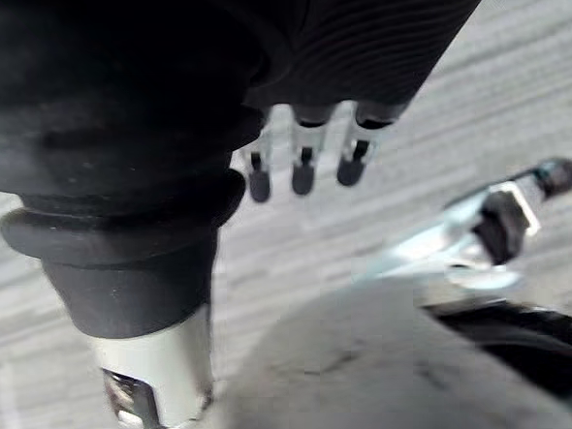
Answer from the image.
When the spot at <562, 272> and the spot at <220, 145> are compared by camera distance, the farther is the spot at <562, 272>.
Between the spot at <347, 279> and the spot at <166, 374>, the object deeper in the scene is the spot at <347, 279>.
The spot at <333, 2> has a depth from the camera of 6.6 centimetres.
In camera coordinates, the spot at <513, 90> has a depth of 51.9 centimetres.
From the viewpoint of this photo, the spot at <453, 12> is 7.2 centimetres away.
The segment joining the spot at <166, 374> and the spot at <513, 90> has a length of 67.0 centimetres.
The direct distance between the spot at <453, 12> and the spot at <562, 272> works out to 58.0 centimetres.
